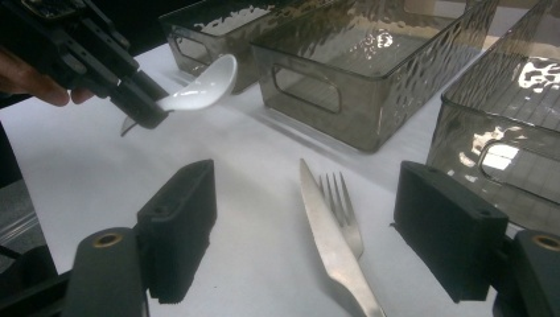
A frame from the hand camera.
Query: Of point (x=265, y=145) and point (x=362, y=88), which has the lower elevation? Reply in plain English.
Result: The one that's lower is point (x=265, y=145).
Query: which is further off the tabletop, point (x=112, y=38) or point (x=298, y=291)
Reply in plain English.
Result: The one that's higher is point (x=112, y=38).
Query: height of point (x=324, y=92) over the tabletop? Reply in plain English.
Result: Relative to the tabletop, the height of point (x=324, y=92) is 3.6 cm.
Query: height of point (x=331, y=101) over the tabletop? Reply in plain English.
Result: Measured up from the tabletop, point (x=331, y=101) is at 3.1 cm.
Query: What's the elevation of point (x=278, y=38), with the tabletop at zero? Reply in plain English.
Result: Relative to the tabletop, the height of point (x=278, y=38) is 6.6 cm.
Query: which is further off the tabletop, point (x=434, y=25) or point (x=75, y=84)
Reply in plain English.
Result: Of point (x=434, y=25) and point (x=75, y=84), point (x=75, y=84) is higher.
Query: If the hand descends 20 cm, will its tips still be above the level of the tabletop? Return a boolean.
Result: false
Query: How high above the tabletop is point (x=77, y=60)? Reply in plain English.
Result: Measured up from the tabletop, point (x=77, y=60) is at 12.0 cm.
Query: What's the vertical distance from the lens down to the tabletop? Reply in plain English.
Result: The lens's height over the tabletop is 18.7 cm.
